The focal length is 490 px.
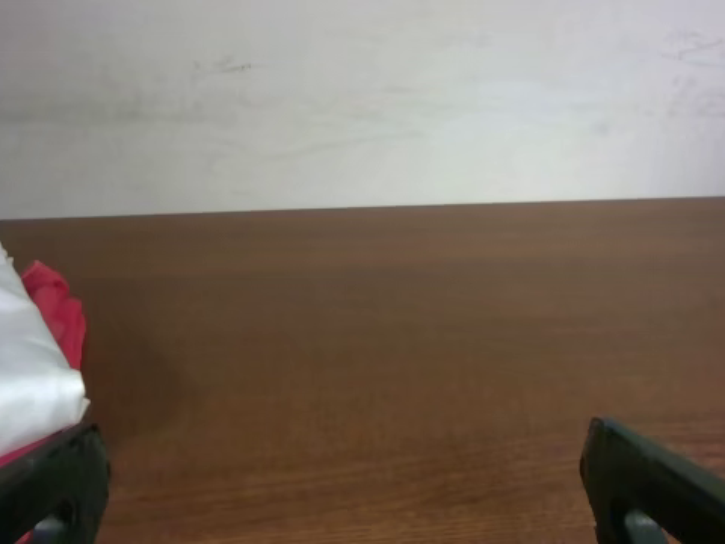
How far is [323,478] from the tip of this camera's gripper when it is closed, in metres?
0.207

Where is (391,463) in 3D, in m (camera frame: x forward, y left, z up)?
(0.294, -0.017, -0.115)

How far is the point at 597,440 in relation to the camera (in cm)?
9.2

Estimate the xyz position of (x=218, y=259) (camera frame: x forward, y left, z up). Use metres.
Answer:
(0.505, 0.150, 0.013)

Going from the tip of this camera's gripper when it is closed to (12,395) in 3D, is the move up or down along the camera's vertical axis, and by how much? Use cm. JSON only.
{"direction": "down", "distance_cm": 2.6}

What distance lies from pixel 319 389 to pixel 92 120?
1.377 feet

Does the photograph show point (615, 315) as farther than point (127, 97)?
No

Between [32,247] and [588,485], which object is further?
[32,247]

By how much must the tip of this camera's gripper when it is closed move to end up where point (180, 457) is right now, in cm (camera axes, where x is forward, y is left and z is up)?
(19.7, 10.7, -7.8)

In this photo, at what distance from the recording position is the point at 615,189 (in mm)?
673

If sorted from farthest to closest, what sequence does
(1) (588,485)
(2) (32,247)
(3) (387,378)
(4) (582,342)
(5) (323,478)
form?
(2) (32,247) → (4) (582,342) → (3) (387,378) → (5) (323,478) → (1) (588,485)

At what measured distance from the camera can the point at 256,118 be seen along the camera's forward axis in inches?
22.22

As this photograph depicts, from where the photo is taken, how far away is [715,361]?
1.268 ft

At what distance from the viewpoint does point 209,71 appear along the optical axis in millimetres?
534

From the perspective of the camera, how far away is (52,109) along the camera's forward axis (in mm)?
529

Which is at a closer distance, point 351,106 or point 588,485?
point 588,485

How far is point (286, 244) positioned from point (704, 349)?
398 mm

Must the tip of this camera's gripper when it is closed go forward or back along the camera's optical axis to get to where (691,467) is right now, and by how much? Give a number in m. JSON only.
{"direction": "back", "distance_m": 0.022}

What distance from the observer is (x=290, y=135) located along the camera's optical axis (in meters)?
0.579

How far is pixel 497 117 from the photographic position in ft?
1.976

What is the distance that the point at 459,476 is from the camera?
0.287 metres

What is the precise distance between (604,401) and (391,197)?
367mm

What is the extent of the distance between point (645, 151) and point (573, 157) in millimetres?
102

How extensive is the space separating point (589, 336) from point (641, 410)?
82mm

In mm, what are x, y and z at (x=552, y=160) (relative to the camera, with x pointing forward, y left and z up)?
(640, -245, 144)

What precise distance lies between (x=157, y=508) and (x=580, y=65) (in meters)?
0.619

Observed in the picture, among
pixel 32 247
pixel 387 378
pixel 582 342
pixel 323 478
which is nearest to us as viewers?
pixel 323 478
